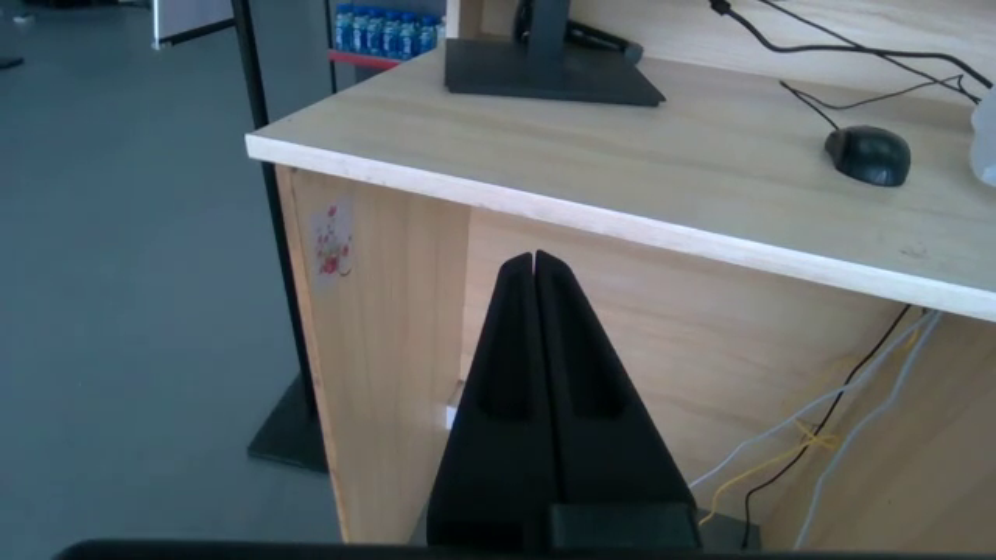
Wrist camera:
closest to cam between the bottle near column 344, row 38 and the mouse near column 866, row 148? The mouse
Need to know how long the mouse near column 866, row 148 is before moving on. Roughly 70 mm
